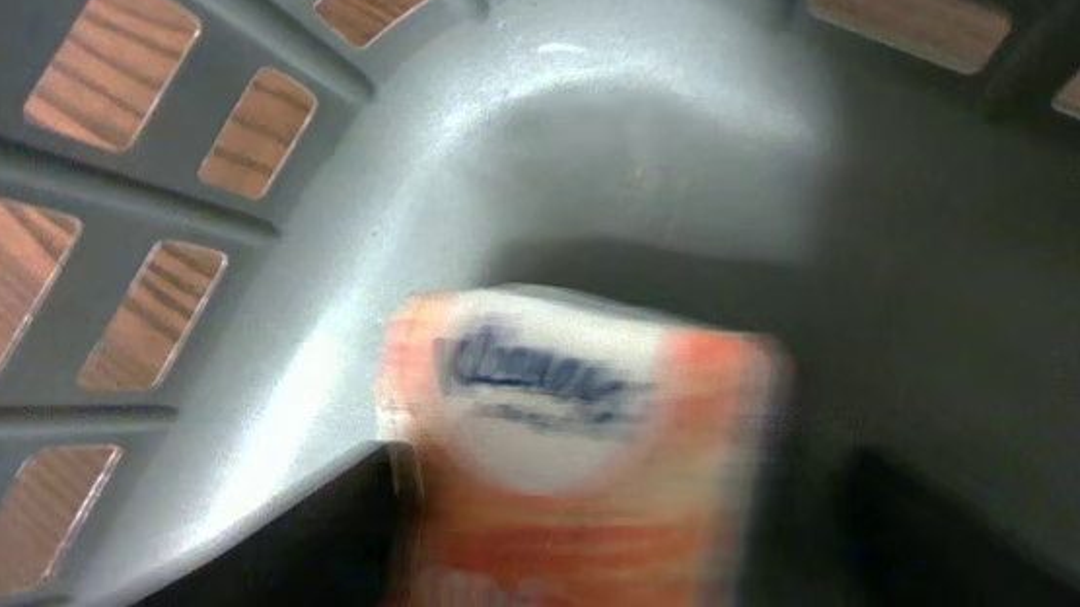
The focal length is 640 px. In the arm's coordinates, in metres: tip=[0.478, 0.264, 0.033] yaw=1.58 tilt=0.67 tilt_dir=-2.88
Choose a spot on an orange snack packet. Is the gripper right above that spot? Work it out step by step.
Orange snack packet: pixel (573, 409)
Where the gripper would land: (613, 481)
Gap right in the picture ≈ -0.002 m
Gap up in the picture ≈ 0.011 m
Picture right, in the arm's axes = (cos(yaw), sin(yaw)) = (cos(1.58), sin(1.58)) = (-0.009, 1.000)
Picture up, in the arm's axes = (-sin(yaw), cos(yaw)) = (-1.000, -0.009)
Move = gap right × picture right + gap up × picture up = -0.002 × (-0.009, 1.000) + 0.011 × (-1.000, -0.009) = (-0.011, -0.002) m
Target = tip + move = (0.478, 0.264) + (-0.011, -0.002) = (0.467, 0.262) m
Distance to move = √((-0.011)² + (-0.002)²) = 0.011 m
Lined up (within 0.02 m)? 0.011 < 0.02, so yes
